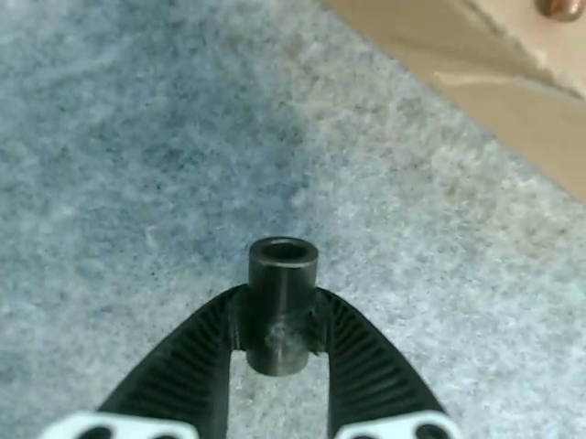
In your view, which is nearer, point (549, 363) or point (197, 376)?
point (197, 376)

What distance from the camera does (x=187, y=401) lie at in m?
0.082

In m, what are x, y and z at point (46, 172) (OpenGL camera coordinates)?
(-0.084, 0.015, -0.135)

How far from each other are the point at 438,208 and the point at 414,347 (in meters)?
0.049

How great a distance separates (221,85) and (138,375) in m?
0.092

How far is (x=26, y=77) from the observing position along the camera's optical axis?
13.3 centimetres

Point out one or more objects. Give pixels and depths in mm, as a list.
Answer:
- short dark metal cylindrical sleeve (282, 274): 105 mm

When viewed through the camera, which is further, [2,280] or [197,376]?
[2,280]

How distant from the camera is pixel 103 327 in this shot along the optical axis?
139mm

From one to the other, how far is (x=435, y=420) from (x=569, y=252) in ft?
0.328

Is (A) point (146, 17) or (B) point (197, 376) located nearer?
(B) point (197, 376)

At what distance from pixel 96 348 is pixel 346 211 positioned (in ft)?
0.316

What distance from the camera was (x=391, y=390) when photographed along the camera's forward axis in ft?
0.279

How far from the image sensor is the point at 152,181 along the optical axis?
0.137 meters

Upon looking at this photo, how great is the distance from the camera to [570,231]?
143 millimetres

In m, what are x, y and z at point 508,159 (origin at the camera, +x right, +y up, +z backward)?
(0.069, 0.020, -0.140)

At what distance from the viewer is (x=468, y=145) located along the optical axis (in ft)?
0.456

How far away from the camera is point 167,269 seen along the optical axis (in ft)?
0.456
